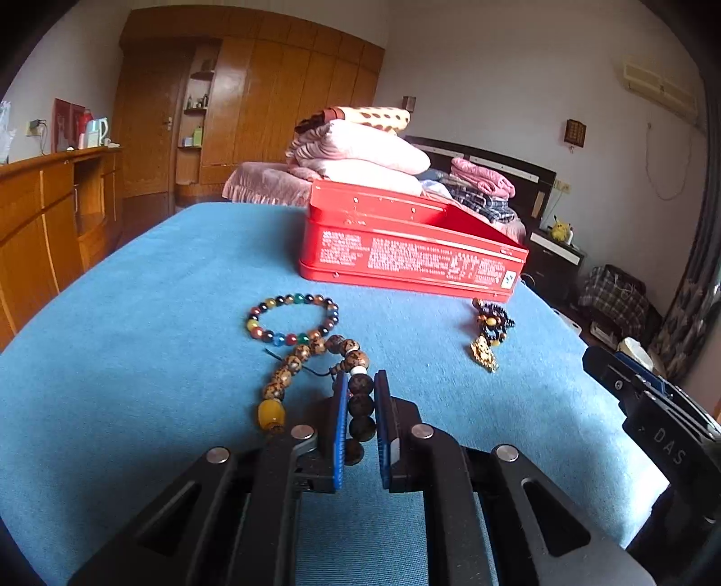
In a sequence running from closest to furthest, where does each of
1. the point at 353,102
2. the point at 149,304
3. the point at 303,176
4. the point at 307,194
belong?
the point at 149,304 < the point at 307,194 < the point at 303,176 < the point at 353,102

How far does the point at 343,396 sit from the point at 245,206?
1.501 ft

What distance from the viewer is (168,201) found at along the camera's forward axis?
241.8 centimetres

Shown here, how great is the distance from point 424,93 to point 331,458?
3.807 metres

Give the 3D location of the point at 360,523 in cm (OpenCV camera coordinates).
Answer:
(0.0, 8.7, 8.6)

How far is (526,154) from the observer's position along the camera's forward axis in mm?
1984

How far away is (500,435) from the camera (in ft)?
0.441

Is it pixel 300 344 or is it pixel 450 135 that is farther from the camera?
pixel 450 135

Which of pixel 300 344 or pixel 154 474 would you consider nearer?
pixel 154 474

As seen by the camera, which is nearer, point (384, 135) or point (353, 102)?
point (384, 135)

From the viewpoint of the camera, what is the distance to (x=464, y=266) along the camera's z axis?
265mm

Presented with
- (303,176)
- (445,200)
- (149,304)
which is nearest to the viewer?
(149,304)

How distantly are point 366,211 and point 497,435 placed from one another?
393mm

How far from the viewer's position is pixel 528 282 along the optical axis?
1.934m

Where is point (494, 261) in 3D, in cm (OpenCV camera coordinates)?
(14.2, -4.8, 26.7)

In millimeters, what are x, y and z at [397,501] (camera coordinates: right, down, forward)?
(16, 84, 97)

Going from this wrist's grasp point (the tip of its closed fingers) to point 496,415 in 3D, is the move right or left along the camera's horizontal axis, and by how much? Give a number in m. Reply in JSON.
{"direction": "right", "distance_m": 0.085}

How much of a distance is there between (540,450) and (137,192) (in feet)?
13.659

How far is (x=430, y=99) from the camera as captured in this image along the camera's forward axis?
8.541 feet

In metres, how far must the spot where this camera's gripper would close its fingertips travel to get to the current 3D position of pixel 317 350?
0.045

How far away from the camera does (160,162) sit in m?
2.509

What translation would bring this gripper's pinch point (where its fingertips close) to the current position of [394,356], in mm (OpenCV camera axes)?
(22, -2, 51)

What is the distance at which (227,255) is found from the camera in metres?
0.268

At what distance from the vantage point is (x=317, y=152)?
1.137 metres

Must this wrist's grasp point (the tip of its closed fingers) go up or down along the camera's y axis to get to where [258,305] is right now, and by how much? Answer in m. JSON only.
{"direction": "up", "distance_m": 0.036}

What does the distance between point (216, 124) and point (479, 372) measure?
3.521 meters

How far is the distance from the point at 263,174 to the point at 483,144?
2212 mm
